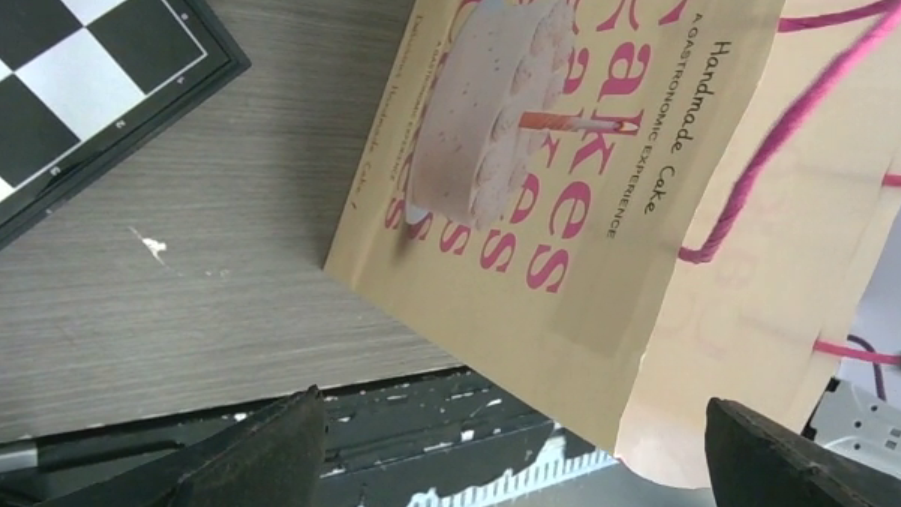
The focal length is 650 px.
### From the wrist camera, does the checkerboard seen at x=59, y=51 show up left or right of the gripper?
left

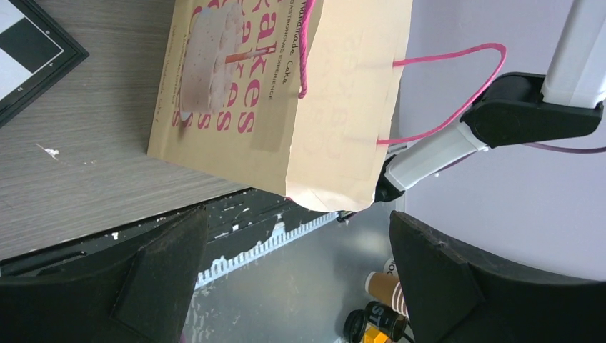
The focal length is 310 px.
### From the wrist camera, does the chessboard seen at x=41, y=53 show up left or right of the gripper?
left

